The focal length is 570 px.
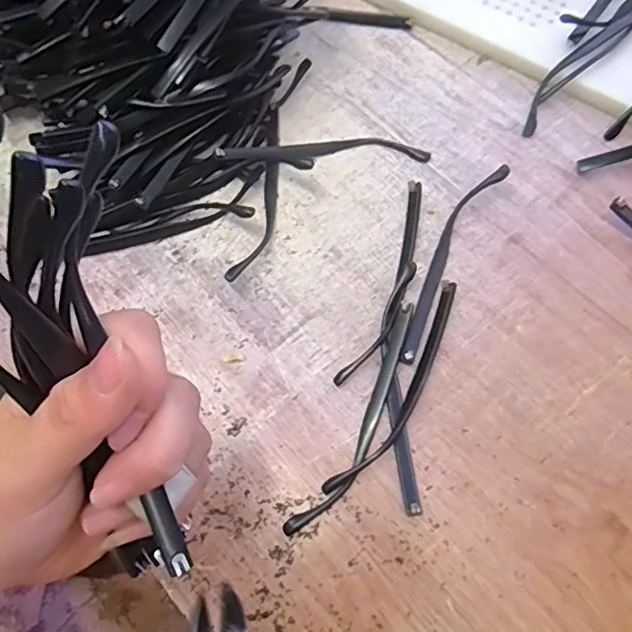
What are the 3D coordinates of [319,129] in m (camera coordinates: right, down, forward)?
(0.002, -0.127, 0.389)

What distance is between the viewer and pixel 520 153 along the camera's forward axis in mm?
376

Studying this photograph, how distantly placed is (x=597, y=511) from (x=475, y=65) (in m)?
0.300

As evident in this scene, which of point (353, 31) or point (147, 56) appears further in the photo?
point (353, 31)

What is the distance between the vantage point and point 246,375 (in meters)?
0.326

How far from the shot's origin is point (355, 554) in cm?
28.8

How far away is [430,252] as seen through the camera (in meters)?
0.350

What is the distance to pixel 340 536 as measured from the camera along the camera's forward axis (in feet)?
0.958

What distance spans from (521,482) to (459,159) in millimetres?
205

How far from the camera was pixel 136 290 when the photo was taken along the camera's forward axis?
0.349m

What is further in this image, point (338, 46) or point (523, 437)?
point (338, 46)

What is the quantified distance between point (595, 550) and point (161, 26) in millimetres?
362

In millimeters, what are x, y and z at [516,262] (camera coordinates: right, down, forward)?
(121, -32, 345)

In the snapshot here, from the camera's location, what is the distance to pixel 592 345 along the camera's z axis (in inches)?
12.72

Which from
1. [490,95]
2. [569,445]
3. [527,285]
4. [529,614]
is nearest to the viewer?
[529,614]

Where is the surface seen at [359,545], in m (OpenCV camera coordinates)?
(0.022, 0.116, 0.290)

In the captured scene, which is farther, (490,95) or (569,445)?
(490,95)

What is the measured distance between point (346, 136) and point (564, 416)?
0.725ft

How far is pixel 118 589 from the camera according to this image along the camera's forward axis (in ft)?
1.171

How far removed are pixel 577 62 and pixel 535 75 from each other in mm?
27

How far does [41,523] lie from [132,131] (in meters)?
0.250

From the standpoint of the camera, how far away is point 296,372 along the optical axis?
1.068 feet

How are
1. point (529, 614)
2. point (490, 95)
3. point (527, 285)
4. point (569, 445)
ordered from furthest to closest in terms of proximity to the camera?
point (490, 95), point (527, 285), point (569, 445), point (529, 614)
